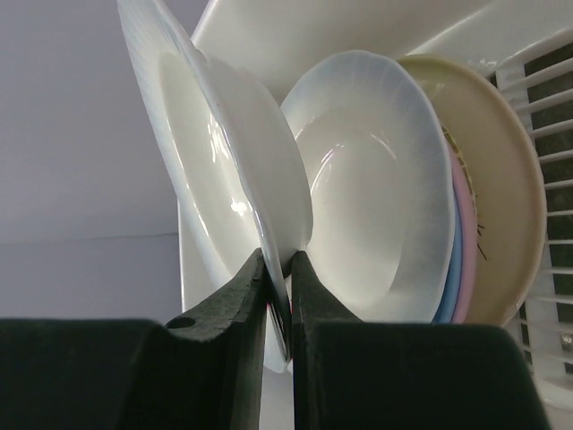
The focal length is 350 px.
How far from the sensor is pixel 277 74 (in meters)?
0.280

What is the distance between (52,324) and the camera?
1.36 inches

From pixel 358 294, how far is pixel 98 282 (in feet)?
2.899

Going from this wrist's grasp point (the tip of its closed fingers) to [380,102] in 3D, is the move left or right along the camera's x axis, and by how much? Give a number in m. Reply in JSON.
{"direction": "right", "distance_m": 0.050}

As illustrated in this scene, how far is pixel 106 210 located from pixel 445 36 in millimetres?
718

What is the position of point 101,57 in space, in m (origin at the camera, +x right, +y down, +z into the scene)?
(-0.173, -0.140, 0.313)

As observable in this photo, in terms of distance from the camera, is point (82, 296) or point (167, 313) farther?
point (167, 313)

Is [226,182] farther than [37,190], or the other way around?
[37,190]

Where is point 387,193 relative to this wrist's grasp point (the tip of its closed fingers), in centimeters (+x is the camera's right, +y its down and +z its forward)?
(6.0, -3.0, 5.4)

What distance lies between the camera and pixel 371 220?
22.0 cm

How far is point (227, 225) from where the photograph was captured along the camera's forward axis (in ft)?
0.746

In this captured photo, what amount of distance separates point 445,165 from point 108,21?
0.282 m

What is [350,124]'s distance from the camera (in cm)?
21.6

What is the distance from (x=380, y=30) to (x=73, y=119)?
353mm

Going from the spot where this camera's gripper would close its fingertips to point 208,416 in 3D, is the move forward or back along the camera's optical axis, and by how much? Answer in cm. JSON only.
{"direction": "back", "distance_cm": 10.1}

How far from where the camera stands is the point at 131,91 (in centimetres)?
36.9

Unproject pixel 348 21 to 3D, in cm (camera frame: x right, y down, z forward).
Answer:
(3.5, -12.0, 21.7)

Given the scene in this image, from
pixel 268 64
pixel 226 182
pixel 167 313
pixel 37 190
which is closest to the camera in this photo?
pixel 226 182

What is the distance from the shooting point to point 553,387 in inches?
7.27

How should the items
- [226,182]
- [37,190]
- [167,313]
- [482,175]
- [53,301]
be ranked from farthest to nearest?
[167,313] → [53,301] → [37,190] → [226,182] → [482,175]

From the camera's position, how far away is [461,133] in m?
0.206

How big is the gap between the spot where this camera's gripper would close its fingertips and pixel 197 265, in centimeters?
16.8

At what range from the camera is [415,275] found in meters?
0.157

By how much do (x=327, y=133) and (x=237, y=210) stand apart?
0.080 meters

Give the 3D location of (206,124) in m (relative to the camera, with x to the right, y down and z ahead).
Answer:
(-0.052, -0.053, 0.210)

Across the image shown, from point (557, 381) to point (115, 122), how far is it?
1.545ft

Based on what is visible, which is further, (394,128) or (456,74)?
(456,74)
